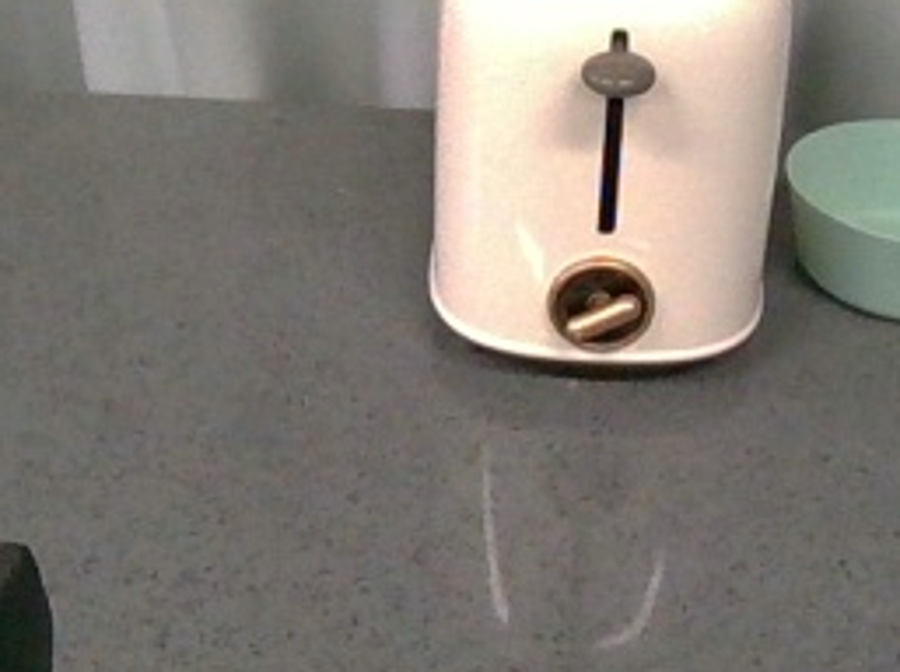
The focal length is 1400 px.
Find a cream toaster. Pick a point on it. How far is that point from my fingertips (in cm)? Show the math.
Where the fingertips would meet: at (590, 605), depth ≈ 10.2 cm
Cream toaster: at (614, 64), depth ≈ 46.1 cm
Forward = object depth - fingertip depth = 46.1 - 10.2 = 35.9 cm
Right of the fingertips ≈ 3.9 cm
Down from the fingertips ≈ -10.2 cm
Distance = √(forward² + right² + down²) = √(35.9² + 3.9² + (-10.2)²) = 37.5 cm
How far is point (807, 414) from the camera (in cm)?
54.1
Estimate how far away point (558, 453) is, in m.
0.52
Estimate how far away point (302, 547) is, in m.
0.47
